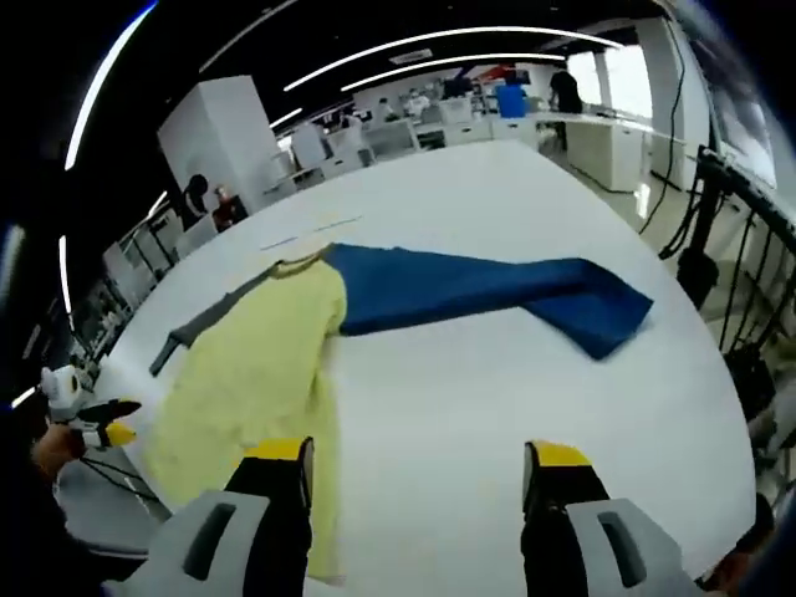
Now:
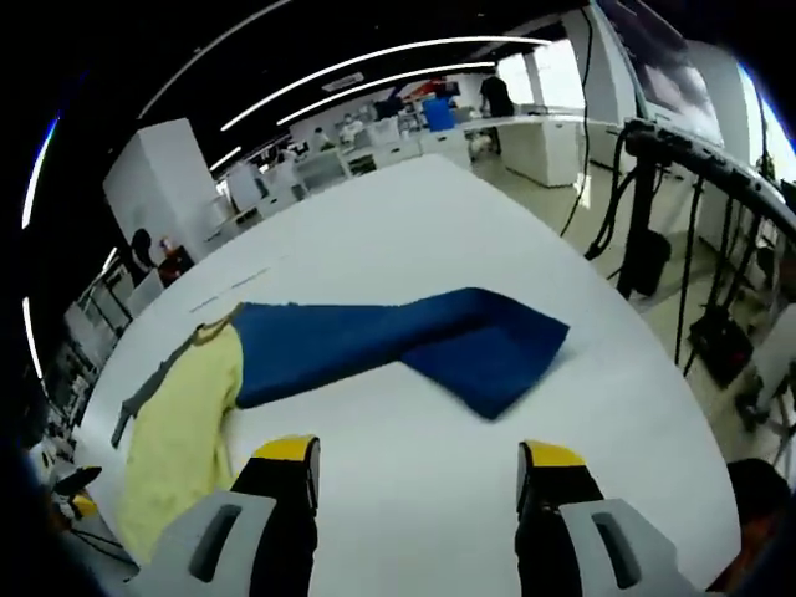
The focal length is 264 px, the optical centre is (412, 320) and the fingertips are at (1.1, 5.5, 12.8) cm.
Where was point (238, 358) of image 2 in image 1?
[340, 289]
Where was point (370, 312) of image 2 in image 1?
[485, 265]
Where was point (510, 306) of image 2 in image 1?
[609, 278]
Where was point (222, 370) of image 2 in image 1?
[321, 298]
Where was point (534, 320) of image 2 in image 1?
[626, 292]
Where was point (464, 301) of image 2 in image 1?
[575, 268]
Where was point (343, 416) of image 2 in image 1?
[458, 351]
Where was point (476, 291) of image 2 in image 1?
[585, 262]
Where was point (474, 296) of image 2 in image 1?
[582, 266]
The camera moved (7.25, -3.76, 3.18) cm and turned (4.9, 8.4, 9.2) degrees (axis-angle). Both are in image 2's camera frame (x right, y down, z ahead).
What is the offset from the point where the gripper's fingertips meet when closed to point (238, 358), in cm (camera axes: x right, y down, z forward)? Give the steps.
Match in image 1: (340, 289)
Lens distortion: too large to triangulate
Depth by eye ≈ 26.2 cm
Right of the camera ≈ -20.7 cm
Down from the camera ≈ 4.5 cm
From the fingertips = (right, down, depth) − fingertips = (-20.7, 4.5, 26.2) − (1.1, 5.5, 12.8) = (-21.8, -1.0, 13.4) cm
Between the fingers? no
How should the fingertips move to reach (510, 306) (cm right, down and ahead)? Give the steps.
Match in image 1: (609, 278)
Lens distortion: too large to triangulate
Depth by eye ≈ 19.3 cm
Right of the camera ≈ 7.5 cm
Down from the camera ≈ -1.1 cm
From the fingertips = (right, down, depth) − fingertips = (7.5, -1.1, 19.3) − (1.1, 5.5, 12.8) = (6.4, -6.6, 6.5) cm
Between the fingers? no
